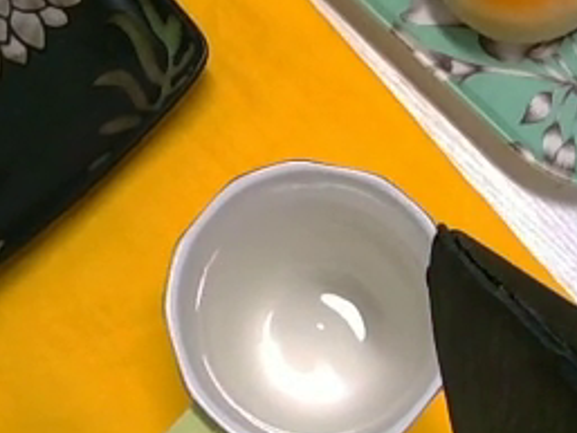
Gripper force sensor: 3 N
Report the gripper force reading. The gripper force sensor reads 3 N.
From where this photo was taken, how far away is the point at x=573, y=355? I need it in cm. approx. 9.5 centimetres
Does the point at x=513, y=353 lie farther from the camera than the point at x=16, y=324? no
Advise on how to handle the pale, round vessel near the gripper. Grip it gently by the rim and keep it level in case it is breakable or holds liquid.
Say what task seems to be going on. Probably picking up or placing tableware.
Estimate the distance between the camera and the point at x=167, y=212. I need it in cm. approx. 36.7 centimetres
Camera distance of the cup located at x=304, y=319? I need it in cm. approx. 34.7 centimetres
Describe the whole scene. A pale, shiny bowl or cup with a faceted rim sits on a yellow-orange cloth, with a dark gripper finger beside it. A black dish with a floral design is at the upper left. At the upper right, a green surface with a leaf pattern holds a rounded object with an orange middle.
